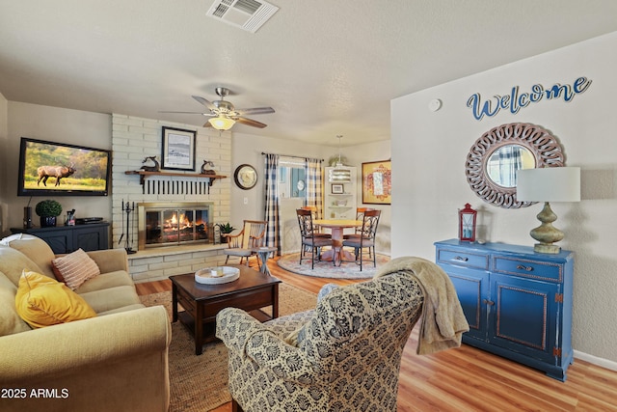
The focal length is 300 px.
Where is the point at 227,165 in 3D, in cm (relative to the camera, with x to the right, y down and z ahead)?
(-154, -77, 561)

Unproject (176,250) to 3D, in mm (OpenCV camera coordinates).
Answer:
(-2138, 720, 4816)

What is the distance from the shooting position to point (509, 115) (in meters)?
2.74

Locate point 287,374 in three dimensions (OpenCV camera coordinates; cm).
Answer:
(-9, 70, 123)

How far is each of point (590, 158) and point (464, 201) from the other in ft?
3.29

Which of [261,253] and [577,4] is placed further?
[261,253]

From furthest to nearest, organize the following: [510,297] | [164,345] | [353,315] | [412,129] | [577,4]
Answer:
1. [412,129]
2. [510,297]
3. [577,4]
4. [164,345]
5. [353,315]

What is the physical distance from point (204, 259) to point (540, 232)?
4.56 meters

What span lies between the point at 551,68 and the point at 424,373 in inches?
107

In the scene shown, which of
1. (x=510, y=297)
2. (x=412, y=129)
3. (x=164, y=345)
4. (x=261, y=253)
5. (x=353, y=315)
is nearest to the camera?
(x=353, y=315)

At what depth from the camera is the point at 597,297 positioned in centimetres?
231

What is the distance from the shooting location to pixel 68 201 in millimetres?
4250

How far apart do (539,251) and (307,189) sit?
200 inches

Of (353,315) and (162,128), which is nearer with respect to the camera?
(353,315)

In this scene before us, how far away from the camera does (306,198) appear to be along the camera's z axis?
22.9ft

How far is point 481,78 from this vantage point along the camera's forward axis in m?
2.92

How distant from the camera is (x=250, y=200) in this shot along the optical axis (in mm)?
6090

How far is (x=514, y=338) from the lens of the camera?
7.66 ft

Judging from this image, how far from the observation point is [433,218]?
330 cm

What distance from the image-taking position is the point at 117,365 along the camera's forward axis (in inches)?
55.7

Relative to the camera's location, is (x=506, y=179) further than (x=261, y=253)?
No

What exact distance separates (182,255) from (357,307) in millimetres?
4357

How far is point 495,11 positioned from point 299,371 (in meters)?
2.46
